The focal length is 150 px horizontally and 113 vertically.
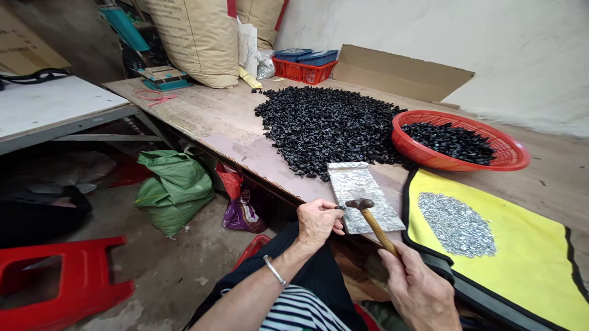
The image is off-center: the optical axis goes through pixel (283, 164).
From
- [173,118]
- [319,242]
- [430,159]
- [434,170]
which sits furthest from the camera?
[173,118]

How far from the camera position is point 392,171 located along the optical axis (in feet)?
1.33

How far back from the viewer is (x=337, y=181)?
1.160 ft

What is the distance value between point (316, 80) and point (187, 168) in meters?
0.90

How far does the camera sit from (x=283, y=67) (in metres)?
0.82

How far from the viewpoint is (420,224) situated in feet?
0.92

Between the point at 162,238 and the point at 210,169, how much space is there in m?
0.69

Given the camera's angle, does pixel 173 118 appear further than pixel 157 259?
No

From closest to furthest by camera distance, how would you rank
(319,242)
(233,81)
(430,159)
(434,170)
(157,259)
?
(319,242)
(430,159)
(434,170)
(233,81)
(157,259)

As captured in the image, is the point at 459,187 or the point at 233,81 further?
the point at 233,81

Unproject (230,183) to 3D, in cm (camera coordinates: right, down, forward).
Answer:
(-20.0, 9.3, 54.7)

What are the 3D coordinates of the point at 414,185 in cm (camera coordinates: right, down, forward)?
(33.0, 6.8, 36.5)

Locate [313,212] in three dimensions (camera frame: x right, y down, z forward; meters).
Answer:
(0.052, 0.113, 0.255)

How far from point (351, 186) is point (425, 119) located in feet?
1.44

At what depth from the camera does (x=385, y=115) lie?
575 millimetres

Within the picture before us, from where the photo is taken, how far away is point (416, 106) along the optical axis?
70.7 cm

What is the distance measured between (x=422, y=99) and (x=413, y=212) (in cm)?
86.6

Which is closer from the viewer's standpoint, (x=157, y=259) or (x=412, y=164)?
(x=412, y=164)

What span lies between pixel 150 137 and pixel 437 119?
1192 millimetres

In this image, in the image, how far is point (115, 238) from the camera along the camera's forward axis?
0.87 meters

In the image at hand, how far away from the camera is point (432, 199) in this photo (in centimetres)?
33.9

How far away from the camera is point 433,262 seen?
24.3cm

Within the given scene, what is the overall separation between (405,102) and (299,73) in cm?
58.5
